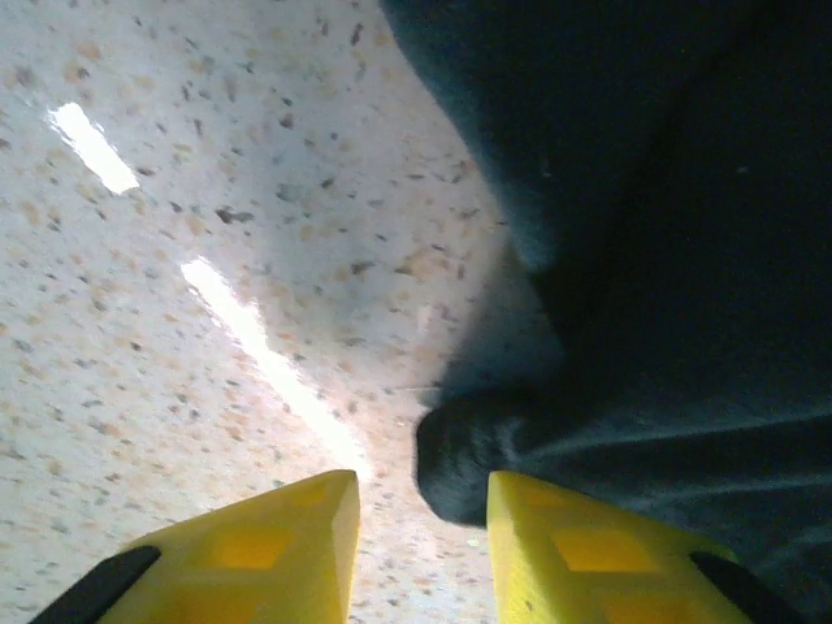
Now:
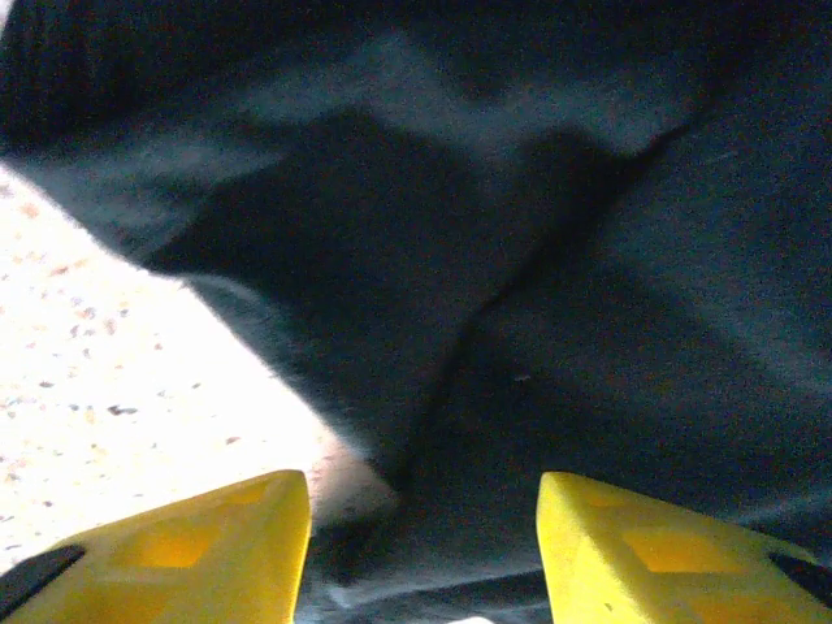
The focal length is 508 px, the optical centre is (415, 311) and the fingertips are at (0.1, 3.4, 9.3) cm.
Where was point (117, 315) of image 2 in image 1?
[242, 69]
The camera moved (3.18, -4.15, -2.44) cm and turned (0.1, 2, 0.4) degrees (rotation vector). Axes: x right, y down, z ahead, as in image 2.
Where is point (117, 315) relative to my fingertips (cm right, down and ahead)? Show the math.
Match in image 1: (242, 69)
Lens distortion: small
Without the rotation = (242, 69) rotated by (-0.1, -2, -0.4) degrees = (220, 68)
Shift in y = 68 - 315 = -247 px
Pixels from centre = 68 - 311 = -243 px
Depth = (focal length × move down - pixels from centre × move ahead) / shift = (508 × (-4.15) - (-243) × (-2.44)) / (-247) = (-2108.2 - 592.92) / (-247) = -2701.12 / (-247) = 10.9 cm
Right of the camera = (x - centre x) × depth / focal length = (117 - 415) × 10.9 / 508 = -6.4 cm
Down from the camera = (y - centre y) × depth / focal length = (315 - 311) × 10.9 / 508 = 0.1 cm
From the fingertips = (right, down, depth) - fingertips = (-6.4, 0.1, 10.9) - (0.1, 3.4, 9.3) = (-6.5, -3.3, 1.6) cm
Would closing now pinch that exact spot? no
